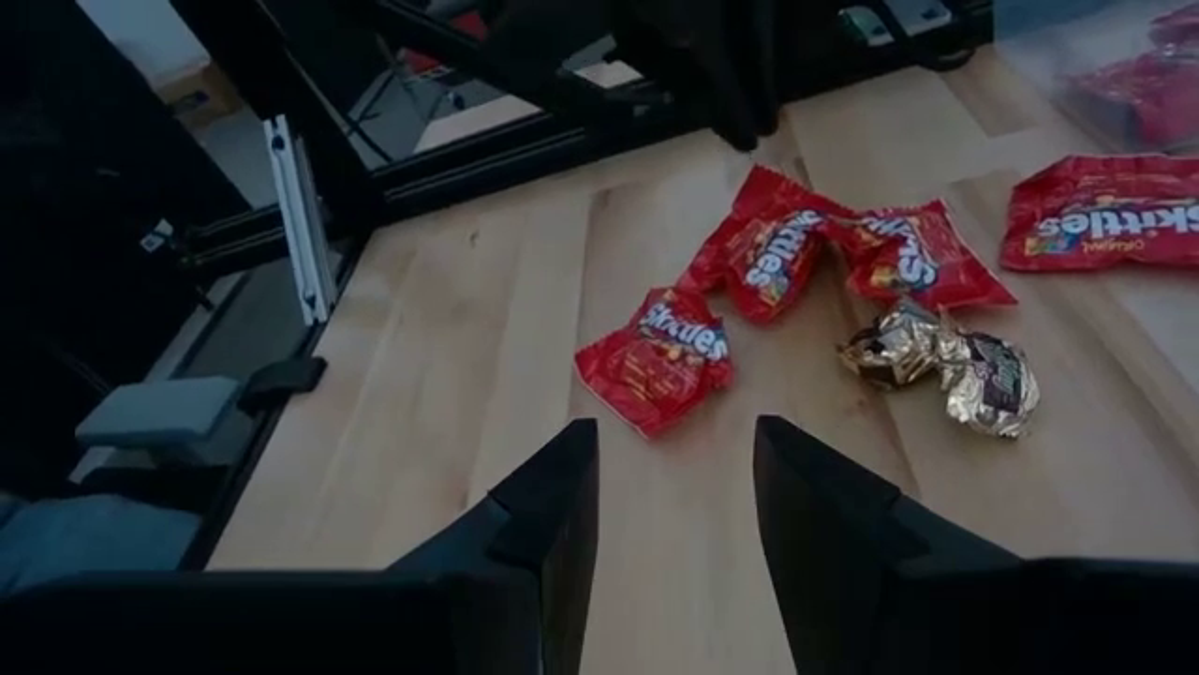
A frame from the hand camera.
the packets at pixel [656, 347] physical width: 6.5 centimeters.
